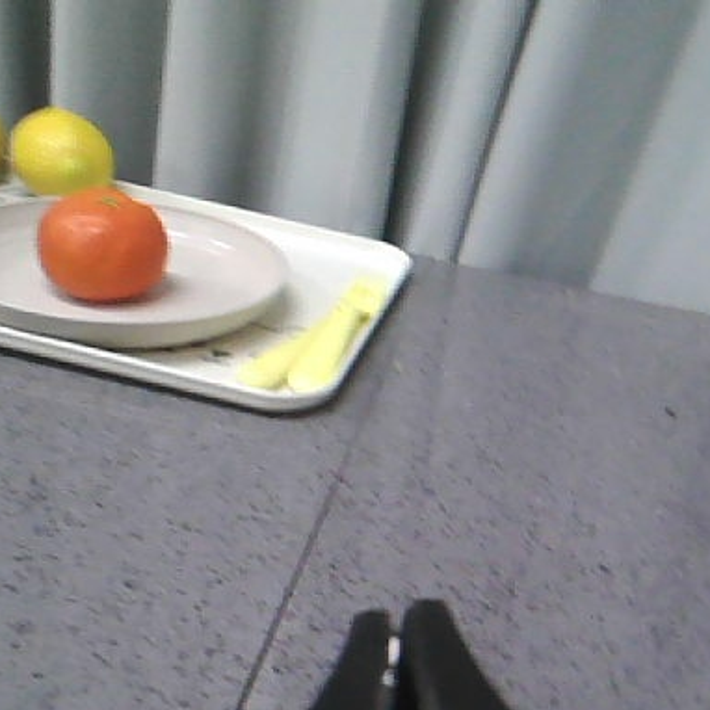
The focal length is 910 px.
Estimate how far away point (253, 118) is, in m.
0.68
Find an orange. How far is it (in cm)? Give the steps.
Location: (99, 240)
Edges: (103, 186), (103, 302)
Apparent span = 302 - 186 = 116 px
Actual span: about 6.7 cm
Depth = focal length * actual span / apparent span = 910 * 6.7 / 116 = 52.6 cm
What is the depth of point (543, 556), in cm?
37.8
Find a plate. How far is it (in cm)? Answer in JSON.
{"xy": [223, 279], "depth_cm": 58.2}
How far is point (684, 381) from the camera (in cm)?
56.1
